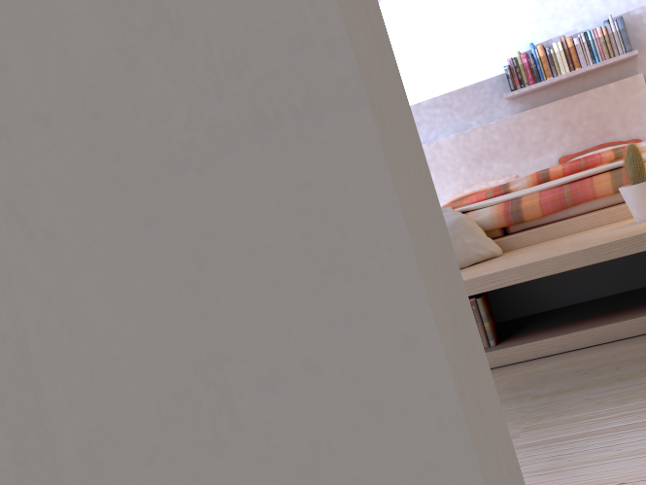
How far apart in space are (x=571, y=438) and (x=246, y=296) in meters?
1.22

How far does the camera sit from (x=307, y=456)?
0.96 m

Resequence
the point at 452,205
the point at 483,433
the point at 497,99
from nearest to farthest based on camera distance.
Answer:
1. the point at 483,433
2. the point at 452,205
3. the point at 497,99

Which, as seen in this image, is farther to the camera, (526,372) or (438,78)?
(438,78)

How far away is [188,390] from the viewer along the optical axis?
3.26ft

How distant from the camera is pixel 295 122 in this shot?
922 millimetres

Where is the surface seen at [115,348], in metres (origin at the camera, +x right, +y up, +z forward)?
(-0.25, -0.13, 1.02)

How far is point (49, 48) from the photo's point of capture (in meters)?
1.00

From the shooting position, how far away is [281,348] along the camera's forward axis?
3.13ft

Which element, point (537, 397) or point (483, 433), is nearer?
point (483, 433)

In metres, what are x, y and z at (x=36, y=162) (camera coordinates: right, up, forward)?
(-0.35, 0.10, 1.03)

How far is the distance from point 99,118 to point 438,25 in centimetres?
573

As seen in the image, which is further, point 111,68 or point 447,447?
point 111,68

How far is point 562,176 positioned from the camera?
5.18 m

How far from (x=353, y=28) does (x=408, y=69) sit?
5730 mm

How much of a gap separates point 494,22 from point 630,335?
13.3 feet

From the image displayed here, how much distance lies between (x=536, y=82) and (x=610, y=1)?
29.8 inches

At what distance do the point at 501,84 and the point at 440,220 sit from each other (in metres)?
5.49

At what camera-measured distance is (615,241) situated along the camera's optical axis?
8.87ft

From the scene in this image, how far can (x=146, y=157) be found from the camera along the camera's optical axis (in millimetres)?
981

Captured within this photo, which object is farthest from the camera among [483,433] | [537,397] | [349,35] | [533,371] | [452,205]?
[452,205]

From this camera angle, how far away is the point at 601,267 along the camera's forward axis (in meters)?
3.25

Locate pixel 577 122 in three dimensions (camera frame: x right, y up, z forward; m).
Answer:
(1.78, 0.84, 6.10)
